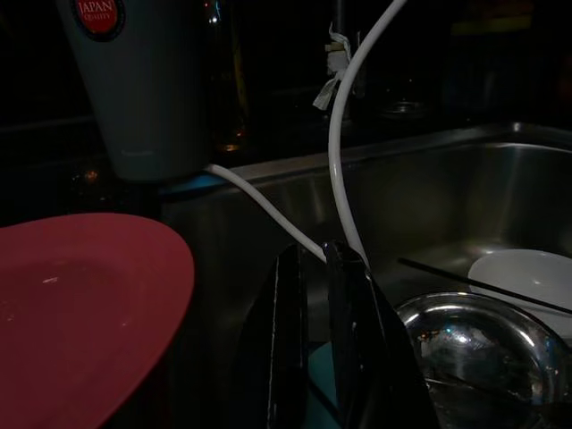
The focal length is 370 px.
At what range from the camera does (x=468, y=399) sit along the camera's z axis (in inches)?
12.87

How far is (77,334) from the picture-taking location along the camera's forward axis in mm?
177

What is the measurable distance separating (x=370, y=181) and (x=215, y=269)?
8.62 inches

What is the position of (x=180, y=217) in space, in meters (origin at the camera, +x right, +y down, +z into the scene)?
(-0.117, 0.006, 0.386)

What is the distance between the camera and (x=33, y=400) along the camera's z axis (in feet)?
0.474

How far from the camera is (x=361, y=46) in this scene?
354 mm

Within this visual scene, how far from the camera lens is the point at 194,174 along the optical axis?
0.411 metres

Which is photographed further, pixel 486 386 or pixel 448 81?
pixel 448 81

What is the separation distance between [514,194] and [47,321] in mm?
549

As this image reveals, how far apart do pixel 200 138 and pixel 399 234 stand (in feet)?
0.951

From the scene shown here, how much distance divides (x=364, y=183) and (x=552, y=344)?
251 mm

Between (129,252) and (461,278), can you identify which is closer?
(129,252)

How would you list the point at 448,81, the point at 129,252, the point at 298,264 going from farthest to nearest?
the point at 448,81
the point at 129,252
the point at 298,264

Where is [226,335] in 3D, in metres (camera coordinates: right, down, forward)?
(-0.075, 0.143, 0.421)

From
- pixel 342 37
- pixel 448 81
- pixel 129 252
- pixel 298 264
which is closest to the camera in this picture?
pixel 298 264

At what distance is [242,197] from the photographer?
0.423m

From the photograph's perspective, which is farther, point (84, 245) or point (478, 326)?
point (478, 326)

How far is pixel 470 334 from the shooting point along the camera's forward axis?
1.187 ft

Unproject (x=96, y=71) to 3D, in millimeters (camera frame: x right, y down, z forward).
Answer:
(-173, -124, 322)

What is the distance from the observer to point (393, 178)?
47.5 cm

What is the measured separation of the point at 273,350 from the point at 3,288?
0.231 metres

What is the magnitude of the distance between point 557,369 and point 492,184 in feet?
0.887

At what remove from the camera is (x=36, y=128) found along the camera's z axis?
44.1 centimetres
